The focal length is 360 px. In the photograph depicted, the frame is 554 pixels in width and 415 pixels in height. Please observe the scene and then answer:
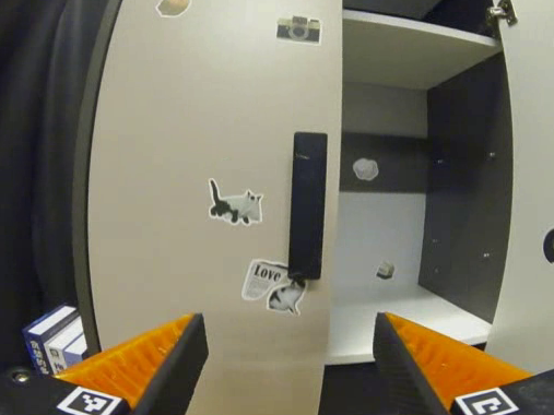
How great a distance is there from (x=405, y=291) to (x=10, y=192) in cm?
87.8

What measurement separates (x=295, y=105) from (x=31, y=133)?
2.381 ft

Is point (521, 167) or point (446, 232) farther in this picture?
point (446, 232)

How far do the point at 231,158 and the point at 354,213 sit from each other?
373 millimetres

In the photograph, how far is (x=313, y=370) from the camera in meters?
0.361

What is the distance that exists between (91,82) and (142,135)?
89 millimetres

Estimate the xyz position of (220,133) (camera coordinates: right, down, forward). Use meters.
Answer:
(-0.054, -0.078, 0.318)

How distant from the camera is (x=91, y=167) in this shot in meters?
0.311

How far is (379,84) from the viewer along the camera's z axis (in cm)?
60.9

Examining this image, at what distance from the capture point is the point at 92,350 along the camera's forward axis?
0.335 meters

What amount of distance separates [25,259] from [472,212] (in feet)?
3.089

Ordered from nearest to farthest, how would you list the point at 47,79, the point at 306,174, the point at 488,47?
1. the point at 306,174
2. the point at 488,47
3. the point at 47,79

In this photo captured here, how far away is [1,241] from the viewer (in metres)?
0.606

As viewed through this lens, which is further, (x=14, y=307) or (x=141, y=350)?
(x=14, y=307)

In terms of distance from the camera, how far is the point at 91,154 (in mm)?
309

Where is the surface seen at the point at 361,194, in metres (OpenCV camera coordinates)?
(0.156, -0.024, 0.634)

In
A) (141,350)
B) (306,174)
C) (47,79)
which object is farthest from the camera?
(47,79)

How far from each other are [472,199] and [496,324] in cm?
22.0

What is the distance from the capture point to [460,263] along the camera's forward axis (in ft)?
1.664

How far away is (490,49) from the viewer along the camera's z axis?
0.371 meters

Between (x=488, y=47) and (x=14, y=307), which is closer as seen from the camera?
(x=488, y=47)

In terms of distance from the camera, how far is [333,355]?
1.226ft

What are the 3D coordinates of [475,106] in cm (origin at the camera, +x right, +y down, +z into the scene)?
(30.5, -16.7, 45.0)
